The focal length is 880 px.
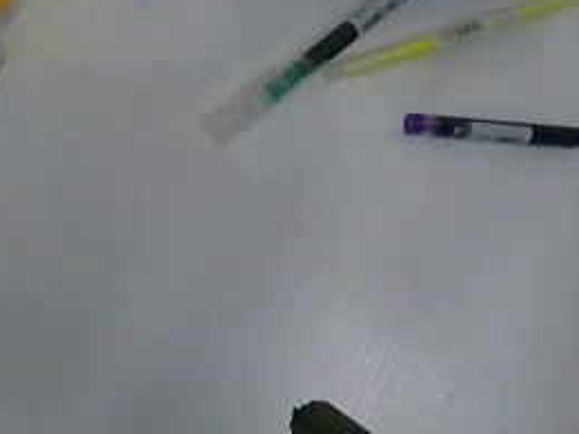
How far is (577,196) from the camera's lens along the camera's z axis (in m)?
0.430

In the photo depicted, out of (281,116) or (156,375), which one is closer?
(156,375)

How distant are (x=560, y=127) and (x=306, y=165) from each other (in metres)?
0.124

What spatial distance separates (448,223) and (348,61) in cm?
8.3

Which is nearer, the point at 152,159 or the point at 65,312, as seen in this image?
the point at 65,312

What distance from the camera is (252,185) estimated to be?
0.366 metres

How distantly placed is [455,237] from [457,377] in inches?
2.40

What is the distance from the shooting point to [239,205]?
361 millimetres

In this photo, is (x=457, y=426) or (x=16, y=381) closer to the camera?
(x=16, y=381)

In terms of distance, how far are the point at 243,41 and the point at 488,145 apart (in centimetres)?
12.1

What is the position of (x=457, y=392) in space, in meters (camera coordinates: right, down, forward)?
(0.069, 0.074, 0.378)

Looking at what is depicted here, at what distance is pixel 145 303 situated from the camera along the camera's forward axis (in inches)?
13.15

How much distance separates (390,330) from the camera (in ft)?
1.224

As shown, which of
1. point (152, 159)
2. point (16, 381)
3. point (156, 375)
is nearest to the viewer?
point (16, 381)

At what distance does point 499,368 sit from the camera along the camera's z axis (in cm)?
38.9

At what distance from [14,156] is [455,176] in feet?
0.631

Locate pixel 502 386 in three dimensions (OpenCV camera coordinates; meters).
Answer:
(0.089, 0.073, 0.387)

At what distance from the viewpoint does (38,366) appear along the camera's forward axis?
311 mm

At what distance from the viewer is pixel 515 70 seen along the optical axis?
1.426 ft

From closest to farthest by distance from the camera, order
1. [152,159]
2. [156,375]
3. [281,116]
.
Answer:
1. [156,375]
2. [152,159]
3. [281,116]

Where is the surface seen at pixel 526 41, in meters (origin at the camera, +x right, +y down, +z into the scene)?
(0.107, -0.080, 0.442)

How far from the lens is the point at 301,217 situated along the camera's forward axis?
371 mm

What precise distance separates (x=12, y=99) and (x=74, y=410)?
0.124m
